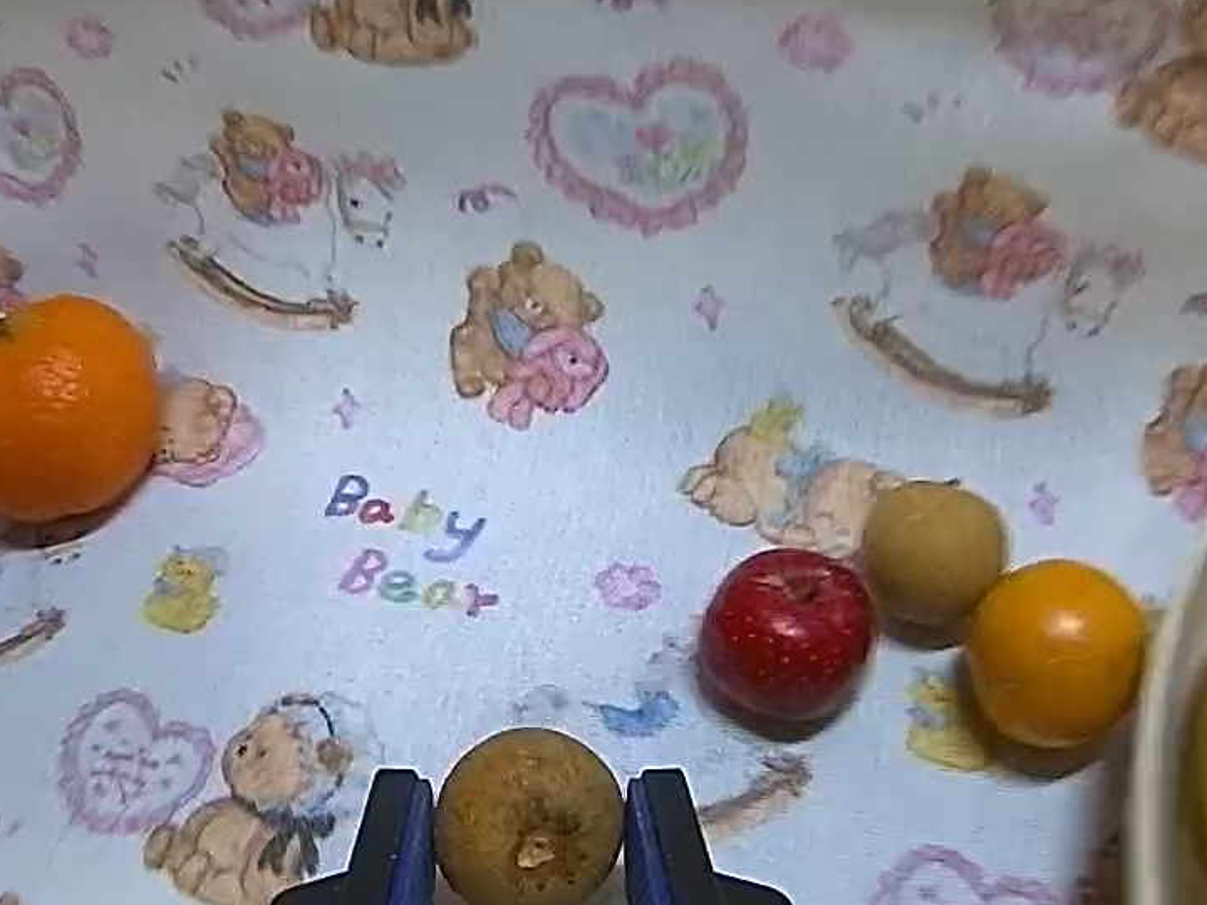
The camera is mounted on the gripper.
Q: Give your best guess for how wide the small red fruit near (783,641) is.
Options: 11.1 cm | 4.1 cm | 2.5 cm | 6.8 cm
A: 2.5 cm
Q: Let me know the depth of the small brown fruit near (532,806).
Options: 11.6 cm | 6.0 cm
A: 11.6 cm
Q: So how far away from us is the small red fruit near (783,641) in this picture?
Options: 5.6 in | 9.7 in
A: 5.6 in
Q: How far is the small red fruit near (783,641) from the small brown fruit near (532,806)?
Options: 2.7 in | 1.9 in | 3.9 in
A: 1.9 in
